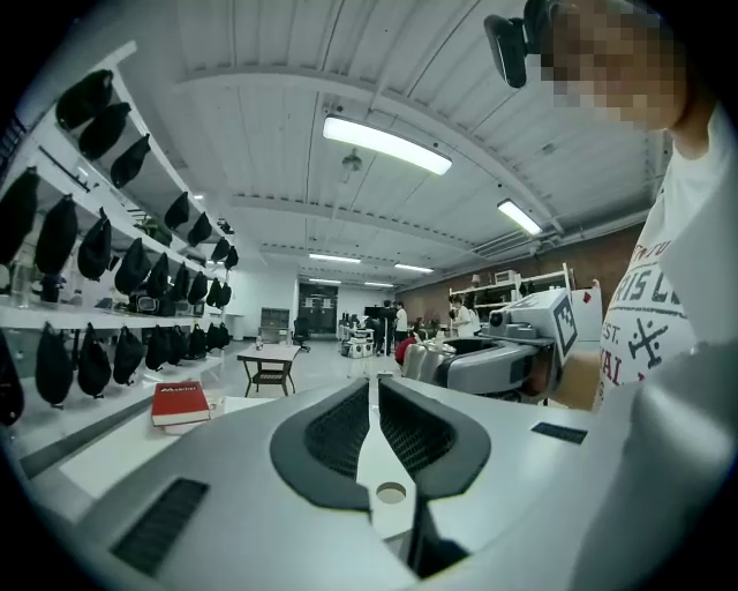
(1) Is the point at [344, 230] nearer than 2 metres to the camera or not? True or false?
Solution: False.
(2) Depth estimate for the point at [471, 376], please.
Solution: Approx. 0.10 metres.
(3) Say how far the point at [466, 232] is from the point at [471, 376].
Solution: Approx. 4.00 metres.
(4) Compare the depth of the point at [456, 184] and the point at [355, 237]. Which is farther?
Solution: The point at [355, 237].
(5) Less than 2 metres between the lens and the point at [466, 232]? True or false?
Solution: False.
